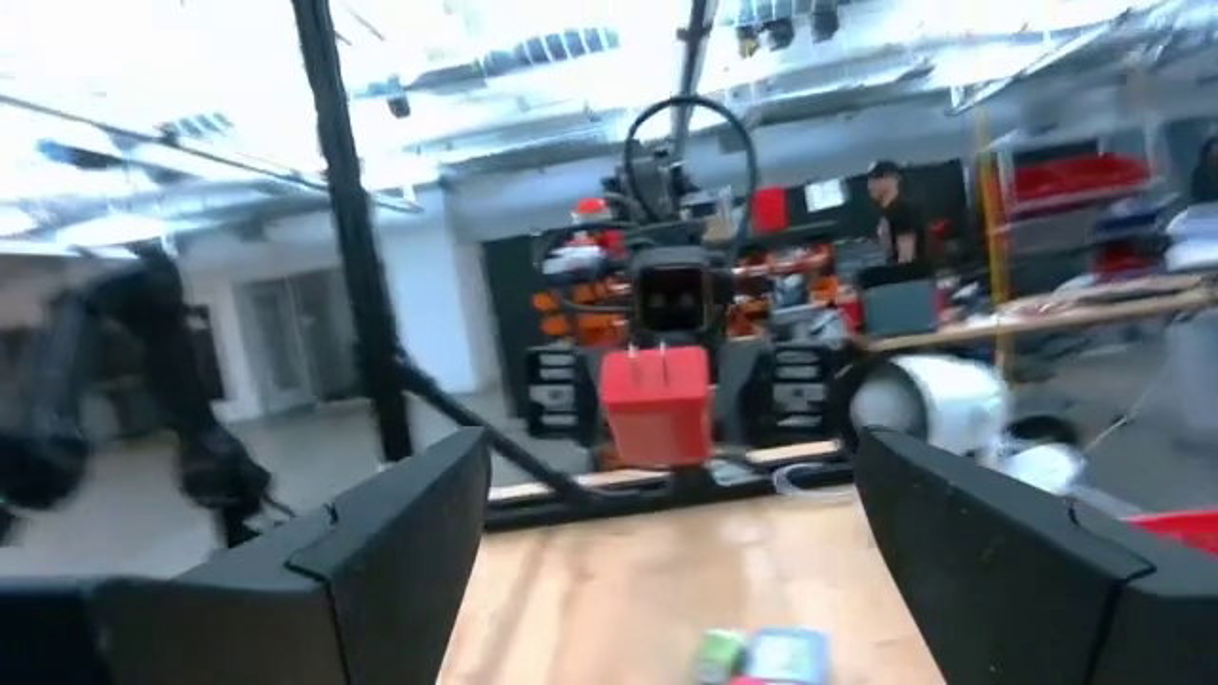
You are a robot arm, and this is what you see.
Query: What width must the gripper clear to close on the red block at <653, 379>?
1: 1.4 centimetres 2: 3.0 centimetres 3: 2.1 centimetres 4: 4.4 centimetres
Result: 4
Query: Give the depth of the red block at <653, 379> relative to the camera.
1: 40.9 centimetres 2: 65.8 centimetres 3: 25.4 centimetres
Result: 3
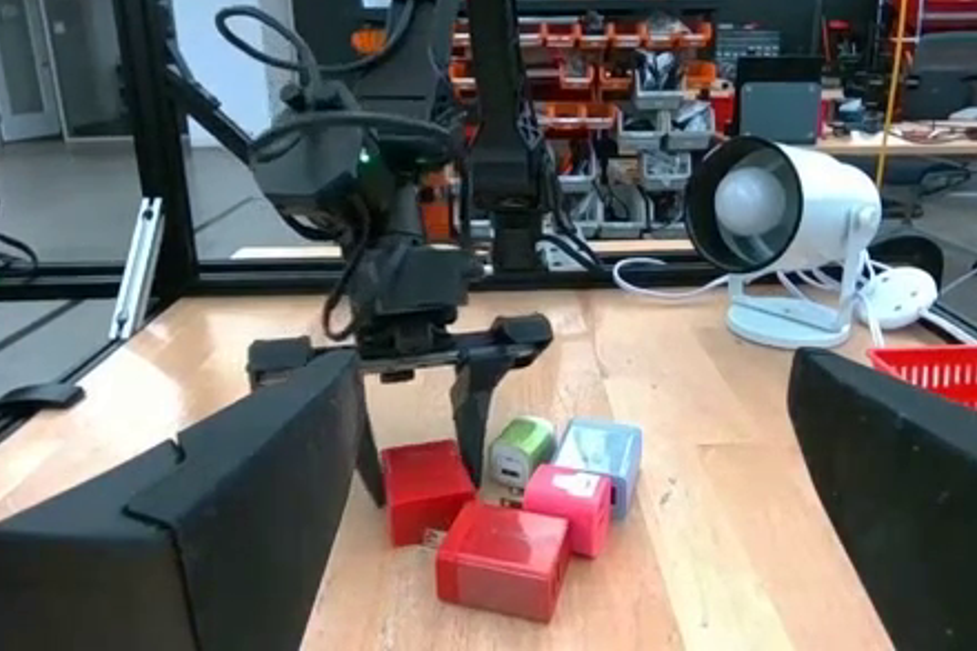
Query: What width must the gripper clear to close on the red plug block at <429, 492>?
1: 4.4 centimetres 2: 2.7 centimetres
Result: 1
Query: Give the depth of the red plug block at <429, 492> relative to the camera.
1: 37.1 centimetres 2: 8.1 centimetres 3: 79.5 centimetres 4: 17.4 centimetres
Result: 1
